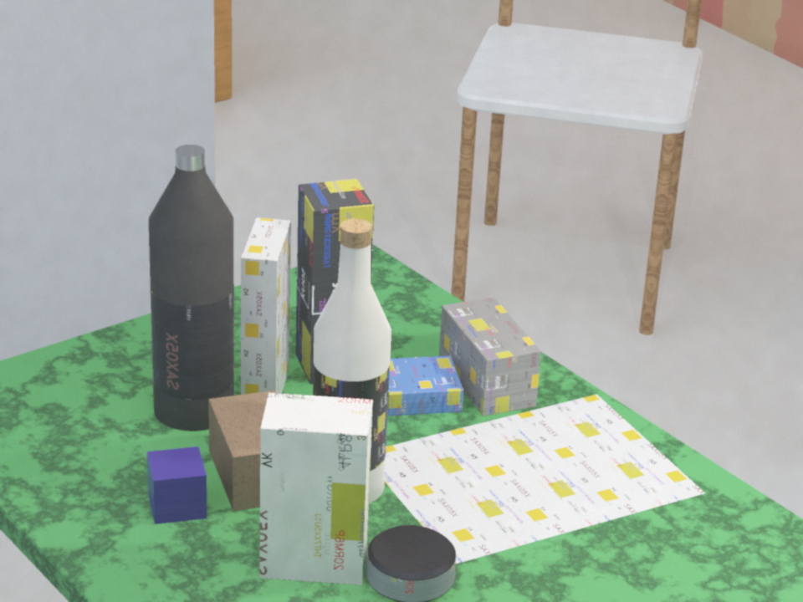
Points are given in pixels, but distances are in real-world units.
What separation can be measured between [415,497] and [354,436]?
23.3 centimetres

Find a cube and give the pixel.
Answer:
[176, 485]

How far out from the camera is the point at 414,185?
164.25 inches

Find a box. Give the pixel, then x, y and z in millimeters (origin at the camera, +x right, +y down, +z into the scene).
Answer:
(265, 307), at (-144, 7, 1950)

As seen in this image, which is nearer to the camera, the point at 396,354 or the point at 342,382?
the point at 342,382

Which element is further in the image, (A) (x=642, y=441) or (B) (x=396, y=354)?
(B) (x=396, y=354)

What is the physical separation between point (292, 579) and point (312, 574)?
2.1cm

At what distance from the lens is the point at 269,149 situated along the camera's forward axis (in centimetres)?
431.0

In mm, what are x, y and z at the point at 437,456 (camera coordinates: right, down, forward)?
(39, 165, 1954)

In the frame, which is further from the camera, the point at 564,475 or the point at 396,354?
the point at 396,354

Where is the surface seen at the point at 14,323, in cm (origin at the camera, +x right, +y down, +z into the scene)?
(-69.0, 4.0, 327.9)

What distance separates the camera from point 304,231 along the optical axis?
2015 millimetres

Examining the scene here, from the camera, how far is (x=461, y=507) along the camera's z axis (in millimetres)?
1874

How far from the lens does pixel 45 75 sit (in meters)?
3.106

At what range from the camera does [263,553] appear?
174.5cm

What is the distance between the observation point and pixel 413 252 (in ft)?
12.748

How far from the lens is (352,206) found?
197.5 centimetres

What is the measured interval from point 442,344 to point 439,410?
11.0 cm

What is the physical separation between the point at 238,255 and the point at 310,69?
41.14 inches
